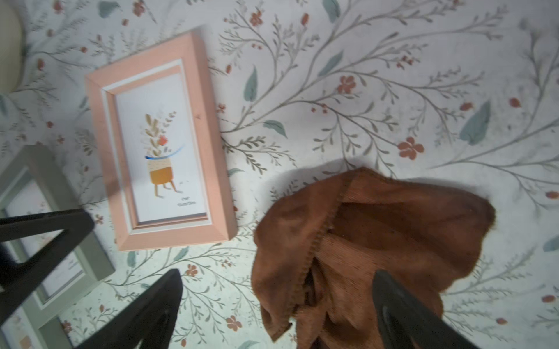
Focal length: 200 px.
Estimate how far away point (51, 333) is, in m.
0.287
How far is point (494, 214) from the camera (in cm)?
15.4
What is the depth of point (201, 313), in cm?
23.5
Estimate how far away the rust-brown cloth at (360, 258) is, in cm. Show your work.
Physical size ≈ 17.9 cm
Endpoints: (255, 258), (477, 258)
Apparent size = 477 − 255 = 222 px
Depth = focal length × physical size ÷ apparent size = 200 × 17.9 ÷ 222 = 16.1 cm
